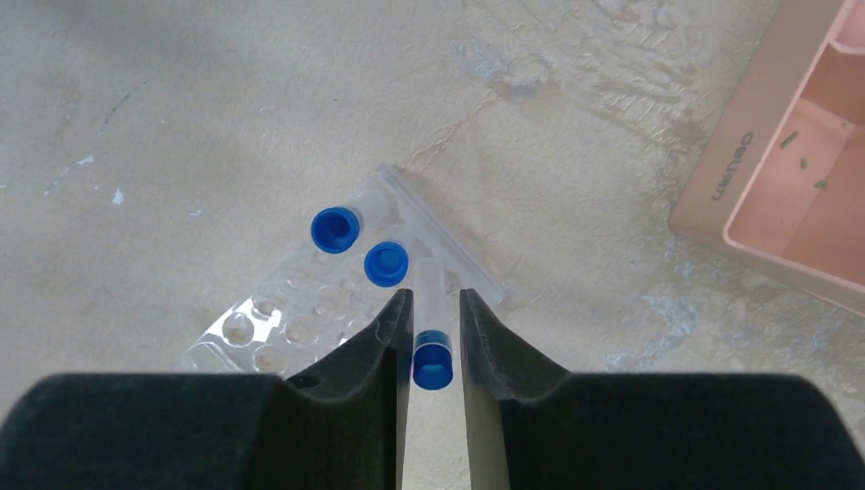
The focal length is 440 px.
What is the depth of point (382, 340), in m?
0.098
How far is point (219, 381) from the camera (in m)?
0.034
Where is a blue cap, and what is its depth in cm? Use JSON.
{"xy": [335, 229], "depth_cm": 12.9}
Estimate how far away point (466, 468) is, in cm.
23.7
